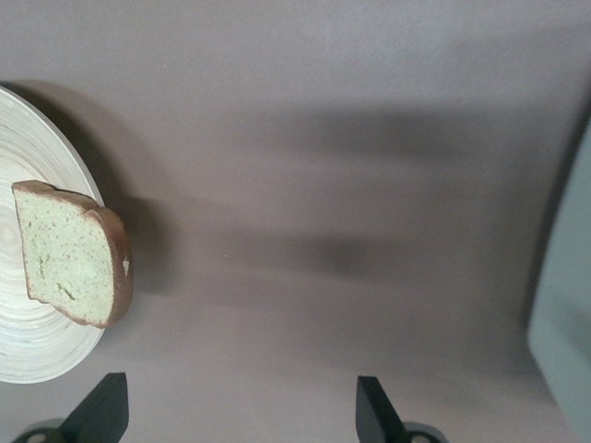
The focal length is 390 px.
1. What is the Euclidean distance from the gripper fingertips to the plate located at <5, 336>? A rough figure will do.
41 cm
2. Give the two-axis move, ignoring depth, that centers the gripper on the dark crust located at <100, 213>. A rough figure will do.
13 cm to the left, 7 cm up
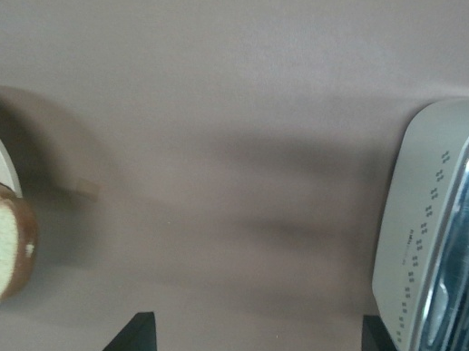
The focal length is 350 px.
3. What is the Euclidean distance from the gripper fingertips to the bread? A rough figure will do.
30 cm
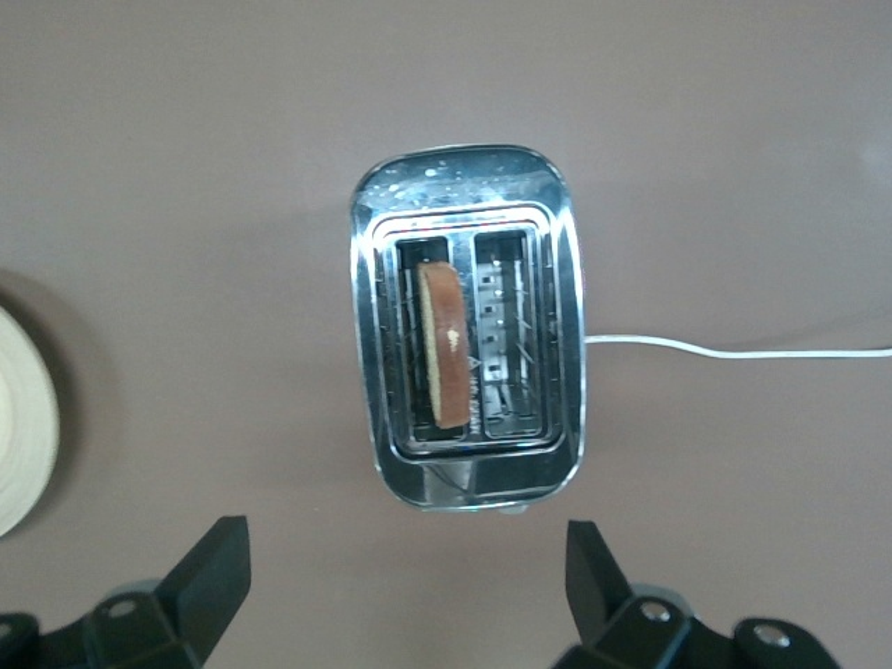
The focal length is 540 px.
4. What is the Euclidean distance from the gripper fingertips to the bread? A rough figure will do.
16 cm
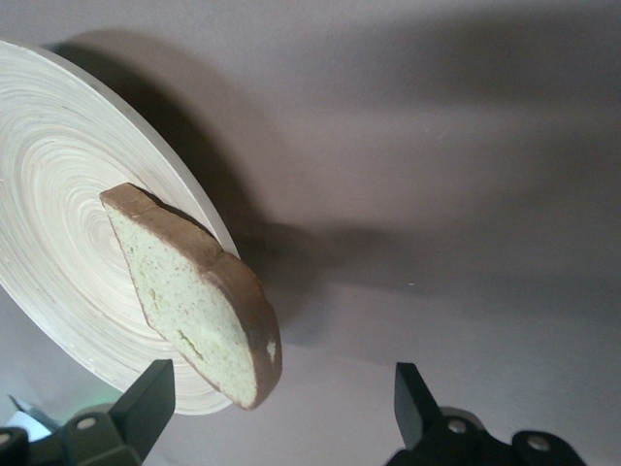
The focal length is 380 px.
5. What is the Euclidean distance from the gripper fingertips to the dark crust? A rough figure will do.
6 cm
